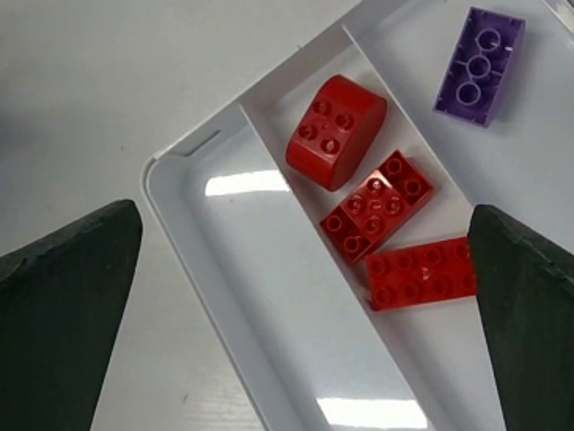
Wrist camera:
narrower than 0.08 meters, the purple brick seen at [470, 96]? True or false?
True.

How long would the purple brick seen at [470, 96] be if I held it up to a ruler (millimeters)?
61 millimeters.

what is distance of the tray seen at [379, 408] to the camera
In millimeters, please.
352 millimeters.

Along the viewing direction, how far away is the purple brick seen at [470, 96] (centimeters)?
34.7 centimeters.

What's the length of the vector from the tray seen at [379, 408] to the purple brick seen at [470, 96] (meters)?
0.184 meters.

